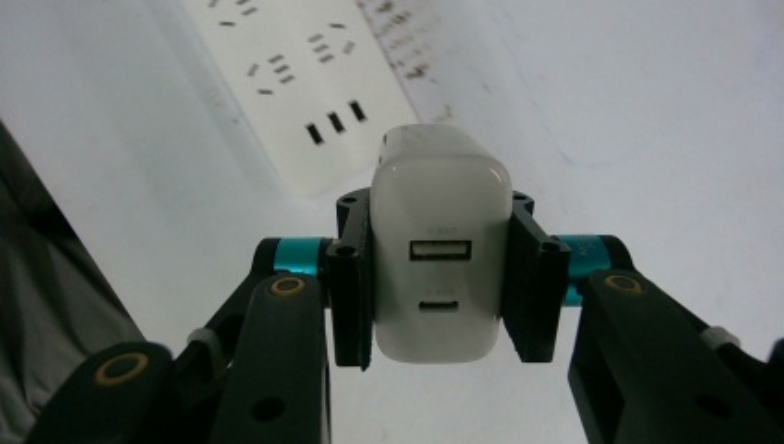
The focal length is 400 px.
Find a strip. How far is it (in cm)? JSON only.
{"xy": [306, 84], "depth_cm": 22.9}
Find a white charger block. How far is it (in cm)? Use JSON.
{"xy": [441, 243], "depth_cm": 9.4}
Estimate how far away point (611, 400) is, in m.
0.067
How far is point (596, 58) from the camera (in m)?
0.273
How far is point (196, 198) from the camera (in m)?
0.254
